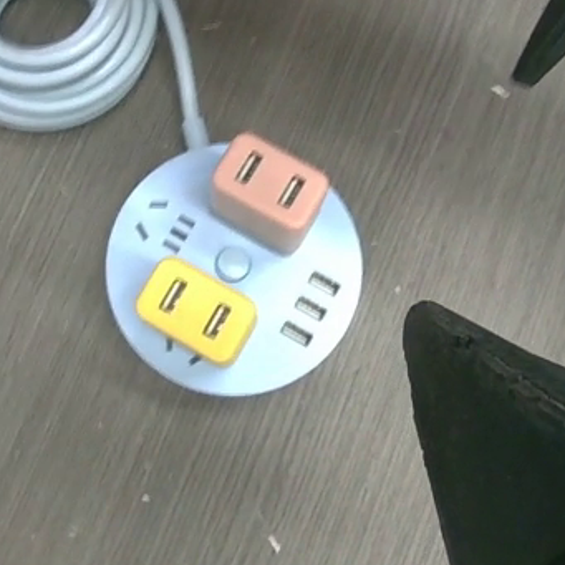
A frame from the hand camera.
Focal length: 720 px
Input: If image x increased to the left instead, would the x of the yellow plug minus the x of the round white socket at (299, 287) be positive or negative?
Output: positive
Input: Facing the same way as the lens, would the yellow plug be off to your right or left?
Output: left
